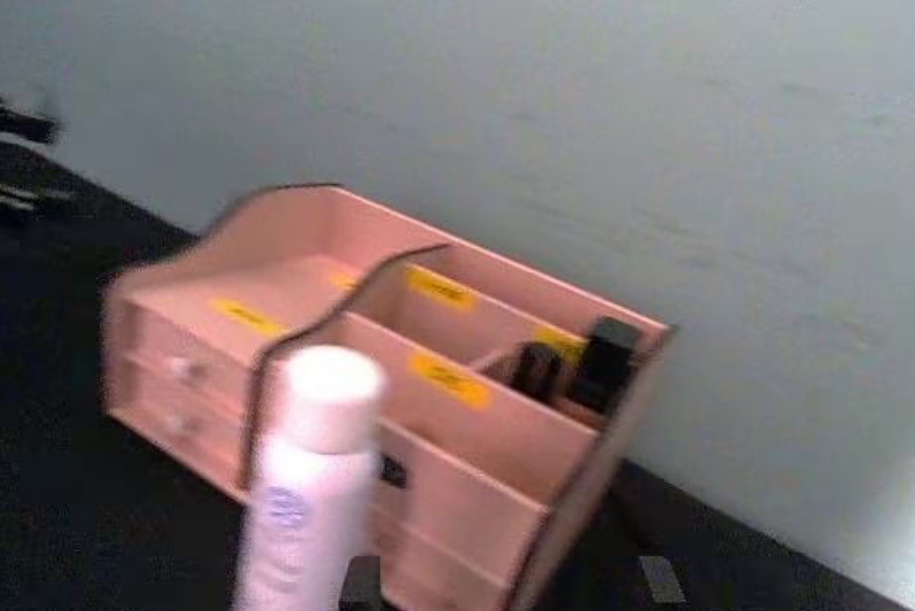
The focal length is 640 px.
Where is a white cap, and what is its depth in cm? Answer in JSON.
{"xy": [334, 384], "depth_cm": 21.5}
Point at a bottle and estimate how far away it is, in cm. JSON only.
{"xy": [316, 471], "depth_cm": 22.0}
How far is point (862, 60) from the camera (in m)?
0.374
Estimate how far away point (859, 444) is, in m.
0.438
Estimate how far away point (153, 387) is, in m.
0.382
